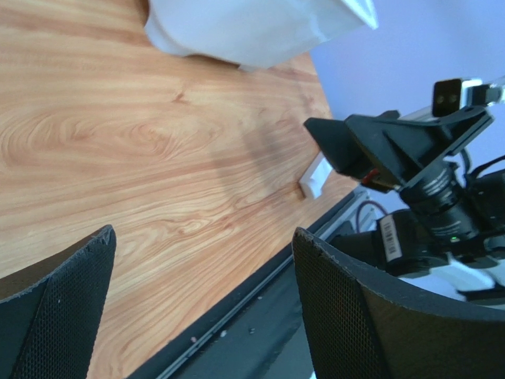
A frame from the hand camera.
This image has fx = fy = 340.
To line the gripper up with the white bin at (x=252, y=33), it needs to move 48 millimetres right.
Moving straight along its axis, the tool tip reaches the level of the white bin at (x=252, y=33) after 272 millimetres.
